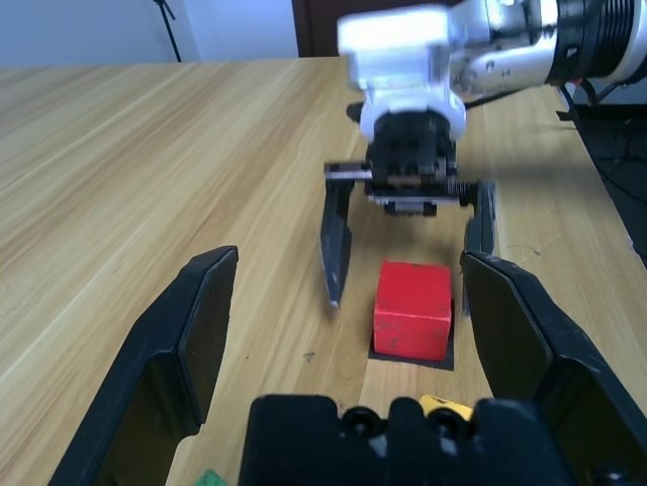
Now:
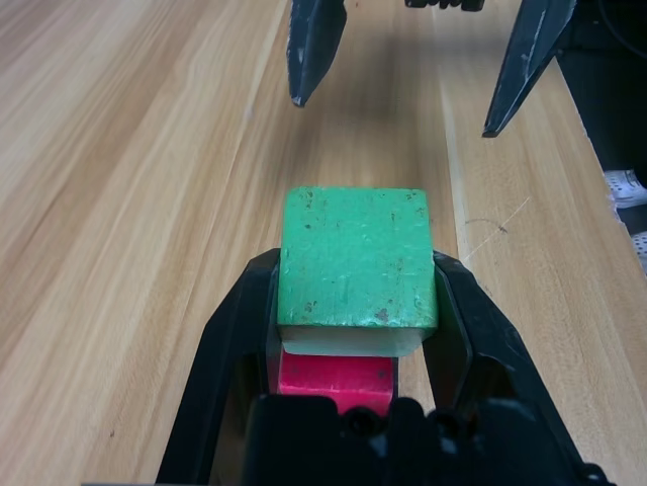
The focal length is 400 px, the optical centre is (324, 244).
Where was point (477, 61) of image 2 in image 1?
[520, 144]
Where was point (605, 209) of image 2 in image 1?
[622, 244]
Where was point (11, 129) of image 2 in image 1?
[175, 179]
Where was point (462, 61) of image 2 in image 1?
[508, 144]
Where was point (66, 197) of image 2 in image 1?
[213, 220]
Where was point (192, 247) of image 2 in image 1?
[302, 253]
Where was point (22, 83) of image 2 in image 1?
[182, 152]
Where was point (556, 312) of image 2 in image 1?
[578, 307]
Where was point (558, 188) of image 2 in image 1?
[584, 229]
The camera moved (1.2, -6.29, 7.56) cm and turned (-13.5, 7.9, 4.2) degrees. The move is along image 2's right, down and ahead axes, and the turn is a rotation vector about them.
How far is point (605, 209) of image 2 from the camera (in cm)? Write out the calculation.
In image 1: (622, 244)
Lens distortion: small
Without the rotation = (622, 244) rotated by (13.5, -7.9, -4.2) degrees = (548, 133)
Disparity in y = 133 - 209 = -76 px
Pixels from centre = 133 - 244 = -111 px
Depth = (focal length * move down - pixels from centre * move ahead) / disparity = (400 * (-6.29) - (-111) * 7.56) / (-76) = (-2516 - (-839.16)) / (-76) = -1676.84 / (-76) = 22.1 cm
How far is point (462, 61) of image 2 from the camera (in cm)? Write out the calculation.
In image 1: (508, 144)
Lens distortion: small
Without the rotation = (508, 144) rotated by (13.5, -7.9, -4.2) degrees = (447, 32)
Disparity in y = 32 - 61 = -29 px
Pixels from centre = 32 - 244 = -212 px
Depth = (focal length * move down - pixels from centre * move ahead) / disparity = (400 * (-6.29) - (-212) * 7.56) / (-29) = (-2516 - (-1602.72)) / (-29) = -913.28 / (-29) = 31.5 cm
